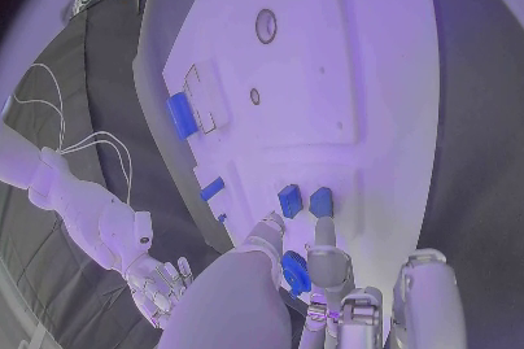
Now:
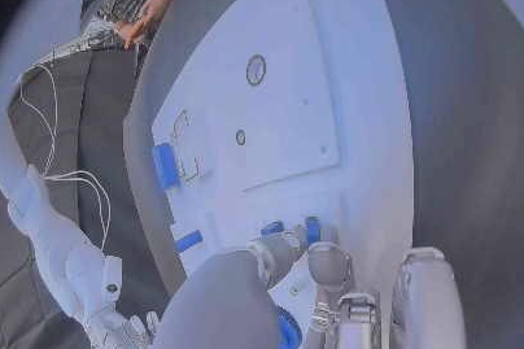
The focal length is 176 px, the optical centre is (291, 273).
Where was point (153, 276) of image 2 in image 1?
[180, 208]
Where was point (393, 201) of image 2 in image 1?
[408, 191]
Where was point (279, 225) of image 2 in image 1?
[296, 189]
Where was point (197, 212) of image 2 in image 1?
[219, 159]
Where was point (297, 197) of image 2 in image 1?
[314, 165]
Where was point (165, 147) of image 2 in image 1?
[179, 96]
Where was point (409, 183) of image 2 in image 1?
[426, 179]
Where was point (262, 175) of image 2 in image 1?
[279, 138]
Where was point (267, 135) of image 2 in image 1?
[282, 99]
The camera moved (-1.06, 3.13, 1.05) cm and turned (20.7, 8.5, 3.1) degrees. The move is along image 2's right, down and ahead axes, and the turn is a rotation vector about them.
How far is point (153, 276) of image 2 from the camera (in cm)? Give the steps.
In image 1: (180, 208)
Lens distortion: too large to triangulate
Depth ≈ 85.2 cm
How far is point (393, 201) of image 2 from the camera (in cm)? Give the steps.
In image 1: (408, 191)
Lens distortion: too large to triangulate
Depth ≈ 10.4 cm
